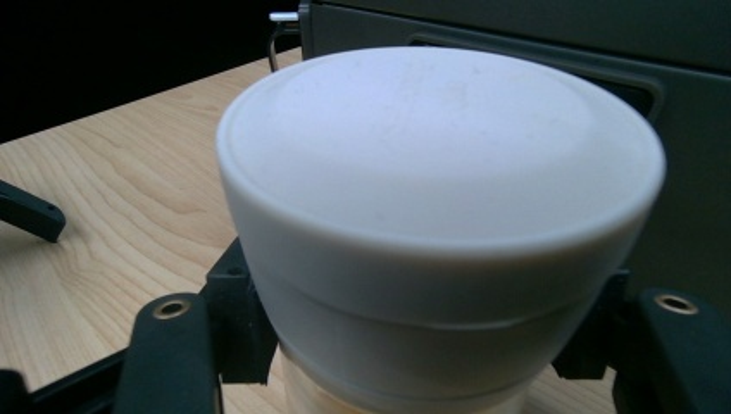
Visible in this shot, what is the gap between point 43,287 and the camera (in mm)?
152

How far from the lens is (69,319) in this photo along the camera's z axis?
0.452ft

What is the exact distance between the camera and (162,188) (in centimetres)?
19.6

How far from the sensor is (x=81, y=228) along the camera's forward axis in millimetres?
178

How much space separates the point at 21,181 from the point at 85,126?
64mm

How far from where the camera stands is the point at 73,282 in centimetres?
15.2

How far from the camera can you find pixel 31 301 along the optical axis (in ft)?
0.481

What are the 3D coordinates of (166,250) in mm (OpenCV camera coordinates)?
(-86, 19, 161)

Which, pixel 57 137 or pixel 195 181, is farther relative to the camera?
pixel 57 137

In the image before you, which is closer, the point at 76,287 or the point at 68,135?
the point at 76,287

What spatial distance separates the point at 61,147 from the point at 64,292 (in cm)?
13.9

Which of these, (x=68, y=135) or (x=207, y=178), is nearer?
(x=207, y=178)

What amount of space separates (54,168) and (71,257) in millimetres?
92

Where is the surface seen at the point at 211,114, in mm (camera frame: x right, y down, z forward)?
(-107, -64, 261)

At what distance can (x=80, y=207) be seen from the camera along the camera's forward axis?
19.0 centimetres

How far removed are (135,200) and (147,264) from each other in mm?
52

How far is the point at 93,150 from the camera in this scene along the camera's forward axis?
0.233 metres
